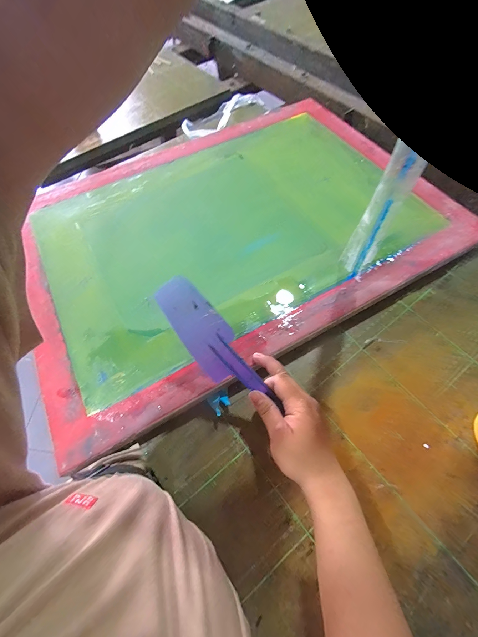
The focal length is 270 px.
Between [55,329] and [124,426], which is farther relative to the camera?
[55,329]

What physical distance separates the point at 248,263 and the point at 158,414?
0.818ft

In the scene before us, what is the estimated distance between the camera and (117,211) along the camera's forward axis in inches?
18.22

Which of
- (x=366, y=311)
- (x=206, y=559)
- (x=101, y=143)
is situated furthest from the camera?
(x=101, y=143)

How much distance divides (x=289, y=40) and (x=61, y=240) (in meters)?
0.822

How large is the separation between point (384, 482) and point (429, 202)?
1.416 ft

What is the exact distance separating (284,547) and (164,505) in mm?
134

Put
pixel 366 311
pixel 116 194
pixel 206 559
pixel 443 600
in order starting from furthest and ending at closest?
pixel 116 194 > pixel 366 311 > pixel 443 600 > pixel 206 559

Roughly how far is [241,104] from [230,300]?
1.870 feet

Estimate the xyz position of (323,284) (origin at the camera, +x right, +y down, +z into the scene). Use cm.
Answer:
(11.9, -4.7, 38.1)

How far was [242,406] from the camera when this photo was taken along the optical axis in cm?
33.2

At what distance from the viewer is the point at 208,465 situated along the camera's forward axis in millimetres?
304

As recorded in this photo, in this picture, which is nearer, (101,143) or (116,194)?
(116,194)

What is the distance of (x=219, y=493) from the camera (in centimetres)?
29.1

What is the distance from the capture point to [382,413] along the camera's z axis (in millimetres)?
333

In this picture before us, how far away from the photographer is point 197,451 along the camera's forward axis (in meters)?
0.312

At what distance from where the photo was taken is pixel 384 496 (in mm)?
290

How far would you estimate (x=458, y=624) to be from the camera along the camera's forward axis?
24.4 centimetres

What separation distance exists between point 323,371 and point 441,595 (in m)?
0.233

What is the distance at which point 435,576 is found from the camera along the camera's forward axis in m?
0.260

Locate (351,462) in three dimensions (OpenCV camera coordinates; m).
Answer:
(0.128, 0.165, 0.304)

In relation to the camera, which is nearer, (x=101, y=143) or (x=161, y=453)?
(x=161, y=453)

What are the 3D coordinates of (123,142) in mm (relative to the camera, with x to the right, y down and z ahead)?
(-273, -413, 625)
